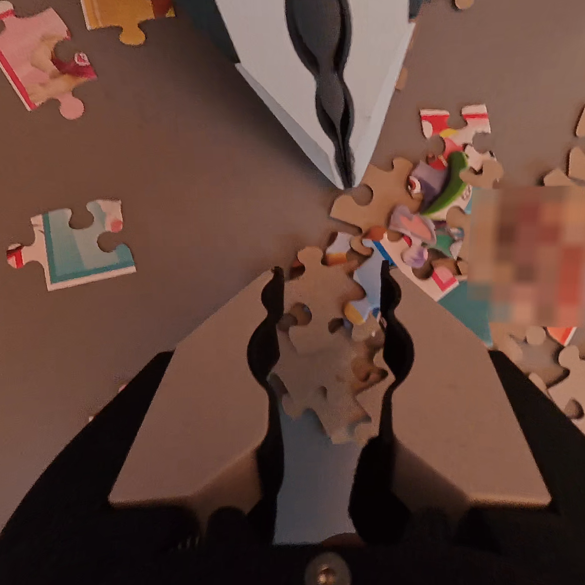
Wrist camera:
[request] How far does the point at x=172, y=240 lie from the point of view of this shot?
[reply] 0.183 m.
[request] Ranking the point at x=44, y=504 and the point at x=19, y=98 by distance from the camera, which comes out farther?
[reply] The point at x=19, y=98.
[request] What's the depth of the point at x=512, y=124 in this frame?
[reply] 0.185 m.
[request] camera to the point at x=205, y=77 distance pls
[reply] 0.193 m.
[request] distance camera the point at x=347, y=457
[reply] 0.166 m.
